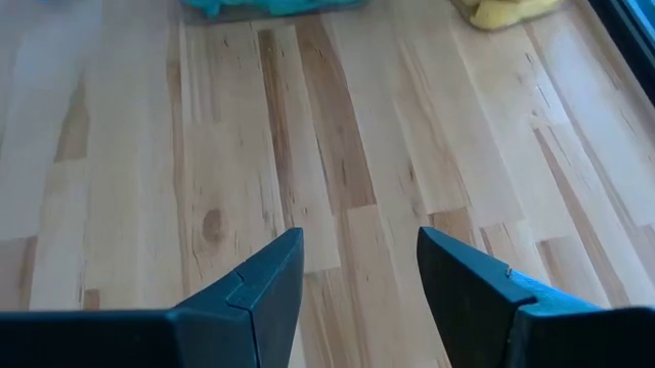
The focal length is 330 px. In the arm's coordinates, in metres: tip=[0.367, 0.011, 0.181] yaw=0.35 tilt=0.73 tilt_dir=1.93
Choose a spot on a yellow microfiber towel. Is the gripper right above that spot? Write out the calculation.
Yellow microfiber towel: pixel (487, 19)
Spot straight below the gripper: (348, 286)
Error right in the picture ~ 0.163 m
Error up in the picture ~ 0.295 m
Picture right, in the arm's axes = (cos(yaw), sin(yaw)) = (cos(0.35), sin(0.35)) = (0.939, 0.343)
Picture up, in the arm's axes = (-sin(yaw), cos(yaw)) = (-0.343, 0.939)
Move = error right * picture right + error up * picture up = 0.163 * (0.939, 0.343) + 0.295 * (-0.343, 0.939) = (0.052, 0.333) m
Goal = tip + move = (0.367, 0.011) + (0.052, 0.333) = (0.419, 0.344) m
Length of the move = sqrt(0.052**2 + 0.333**2) = 0.337 m
Lined up (within 0.02 m)? 0.337 >= 0.02, so no
